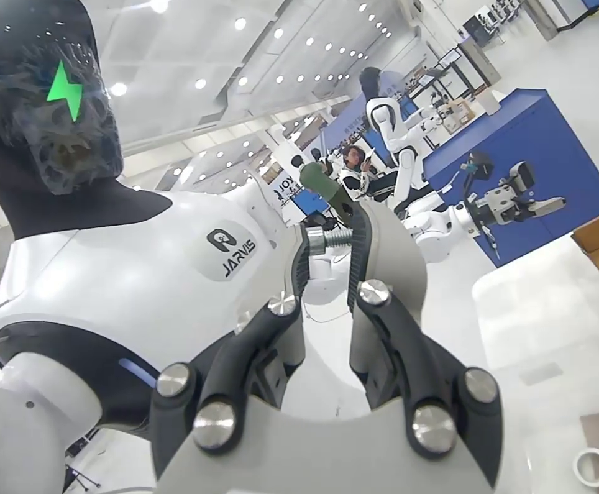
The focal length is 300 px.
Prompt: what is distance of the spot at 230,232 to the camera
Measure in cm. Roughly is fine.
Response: 37 cm

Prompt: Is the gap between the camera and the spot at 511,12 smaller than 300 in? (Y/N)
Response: Y

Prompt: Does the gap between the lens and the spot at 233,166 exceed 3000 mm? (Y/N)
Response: Y

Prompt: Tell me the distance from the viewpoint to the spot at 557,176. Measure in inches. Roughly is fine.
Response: 51 in

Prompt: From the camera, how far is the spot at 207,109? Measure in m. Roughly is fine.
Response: 5.49 m

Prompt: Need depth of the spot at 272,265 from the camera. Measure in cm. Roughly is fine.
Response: 11 cm

